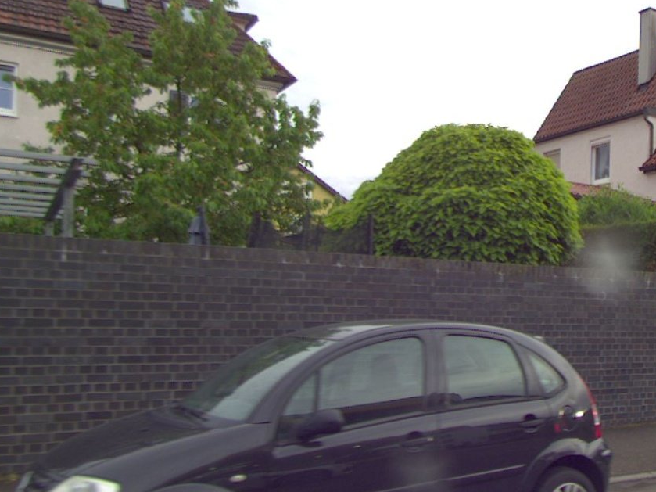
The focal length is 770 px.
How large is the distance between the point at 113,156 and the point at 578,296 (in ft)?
28.3

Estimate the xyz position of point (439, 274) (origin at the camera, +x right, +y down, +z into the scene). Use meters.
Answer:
(1.27, 0.31, 8.57)

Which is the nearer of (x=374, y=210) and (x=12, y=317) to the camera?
(x=12, y=317)

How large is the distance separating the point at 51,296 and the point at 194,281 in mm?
1202

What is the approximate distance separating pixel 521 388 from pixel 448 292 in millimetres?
3734

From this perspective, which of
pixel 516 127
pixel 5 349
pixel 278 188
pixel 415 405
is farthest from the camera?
pixel 278 188

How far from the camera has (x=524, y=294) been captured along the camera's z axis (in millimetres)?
8944

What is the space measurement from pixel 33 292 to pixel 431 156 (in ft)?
18.3

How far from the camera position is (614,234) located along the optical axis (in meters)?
13.1

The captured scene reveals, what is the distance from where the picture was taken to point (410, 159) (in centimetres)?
1080

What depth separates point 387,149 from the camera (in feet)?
37.7

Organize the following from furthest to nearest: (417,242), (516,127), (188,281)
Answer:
(516,127), (417,242), (188,281)

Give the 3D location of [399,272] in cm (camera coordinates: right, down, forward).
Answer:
(80, 28, 845)

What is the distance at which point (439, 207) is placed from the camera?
9.92m

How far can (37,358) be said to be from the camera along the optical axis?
7.05 metres

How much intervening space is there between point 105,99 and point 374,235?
7.14m

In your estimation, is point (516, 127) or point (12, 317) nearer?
point (12, 317)

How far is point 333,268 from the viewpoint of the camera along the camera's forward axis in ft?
26.6

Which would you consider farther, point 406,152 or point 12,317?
point 406,152

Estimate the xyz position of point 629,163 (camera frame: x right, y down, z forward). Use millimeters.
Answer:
(9133, -2458, 22446)

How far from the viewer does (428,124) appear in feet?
37.2

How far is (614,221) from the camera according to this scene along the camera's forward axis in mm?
13130

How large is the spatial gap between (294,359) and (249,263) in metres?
3.51
